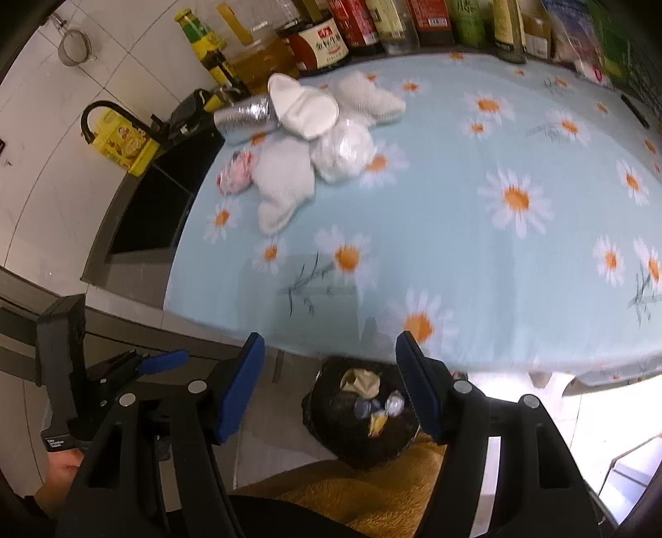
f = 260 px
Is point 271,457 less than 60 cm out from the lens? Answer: No.
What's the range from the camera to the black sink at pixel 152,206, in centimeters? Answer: 59.0 cm.
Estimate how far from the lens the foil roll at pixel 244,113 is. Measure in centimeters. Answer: 27.9 cm.
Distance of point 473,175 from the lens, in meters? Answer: 0.177 m.
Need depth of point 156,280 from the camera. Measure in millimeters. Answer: 309 mm.
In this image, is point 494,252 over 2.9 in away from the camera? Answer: Yes.
